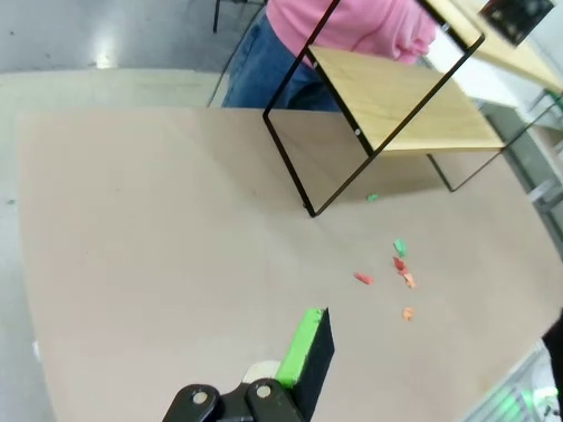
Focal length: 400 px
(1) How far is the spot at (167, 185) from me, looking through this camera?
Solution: 0.591 meters, roughly.
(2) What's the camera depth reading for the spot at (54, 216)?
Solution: It's 0.441 meters away.
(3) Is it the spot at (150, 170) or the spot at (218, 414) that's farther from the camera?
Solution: The spot at (150, 170) is farther.
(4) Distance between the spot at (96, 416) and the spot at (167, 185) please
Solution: Straight line: 0.351 meters.
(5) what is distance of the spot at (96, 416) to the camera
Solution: I'd estimate 0.340 meters.
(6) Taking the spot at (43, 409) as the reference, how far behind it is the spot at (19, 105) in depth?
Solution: Approximately 0.465 meters.
